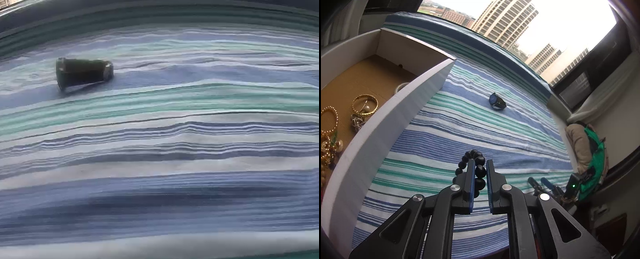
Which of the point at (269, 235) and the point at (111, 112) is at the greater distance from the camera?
Probably the point at (111, 112).
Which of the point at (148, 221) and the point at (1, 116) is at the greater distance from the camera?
Probably the point at (1, 116).
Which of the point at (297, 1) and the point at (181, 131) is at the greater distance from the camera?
Probably the point at (297, 1).
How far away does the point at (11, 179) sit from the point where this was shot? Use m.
Around 0.189 m.
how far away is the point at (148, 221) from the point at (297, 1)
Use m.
Best guess: 0.664 m.
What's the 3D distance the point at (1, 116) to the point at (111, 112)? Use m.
0.151 m
